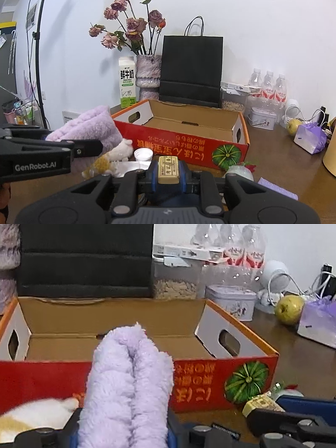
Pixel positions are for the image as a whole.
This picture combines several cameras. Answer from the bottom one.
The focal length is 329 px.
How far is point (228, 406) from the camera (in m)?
0.37
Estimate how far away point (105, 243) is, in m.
0.61
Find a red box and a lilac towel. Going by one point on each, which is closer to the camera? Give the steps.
Red box: at (41, 380), depth ~ 31.6 cm
Lilac towel: at (126, 416), depth ~ 12.1 cm
Compare the depths: 12.1 < 31.6
Closer to the camera: lilac towel
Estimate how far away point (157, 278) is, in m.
0.67
